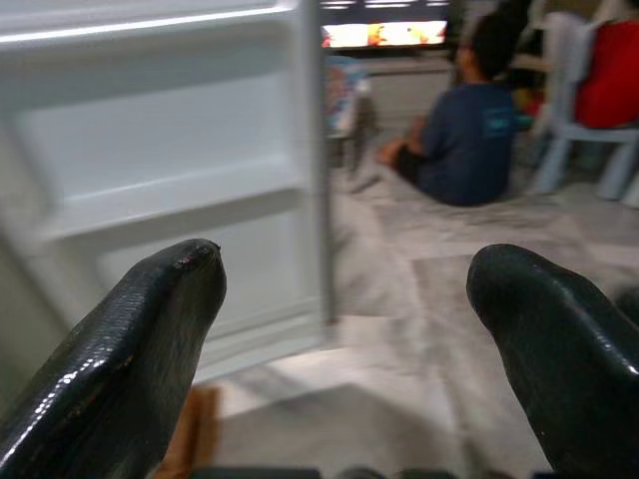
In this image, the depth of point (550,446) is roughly 76 mm.
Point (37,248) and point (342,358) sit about 724 mm from each other.
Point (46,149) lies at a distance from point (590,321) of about 562 mm.
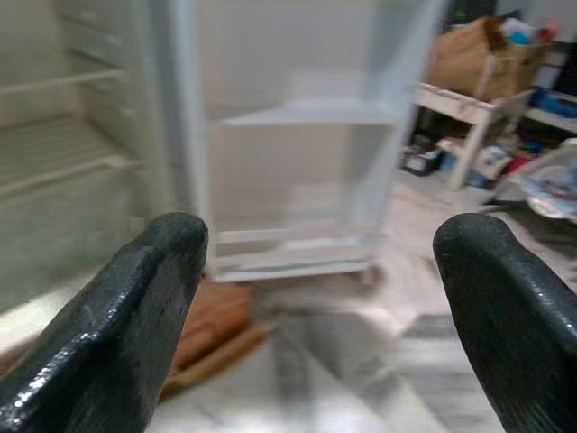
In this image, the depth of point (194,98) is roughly 530 mm.
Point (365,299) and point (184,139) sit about 702 mm from each other.
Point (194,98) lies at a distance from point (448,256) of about 503 mm.
